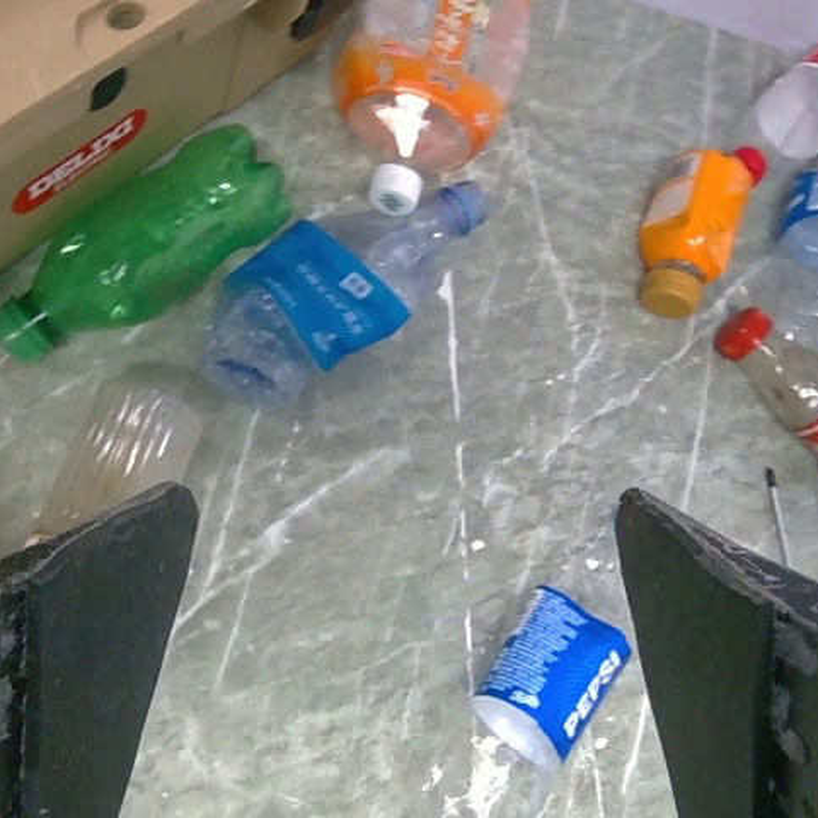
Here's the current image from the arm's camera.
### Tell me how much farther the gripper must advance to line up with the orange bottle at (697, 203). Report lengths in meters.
0.358

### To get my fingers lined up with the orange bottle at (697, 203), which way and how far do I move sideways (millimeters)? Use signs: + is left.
-188

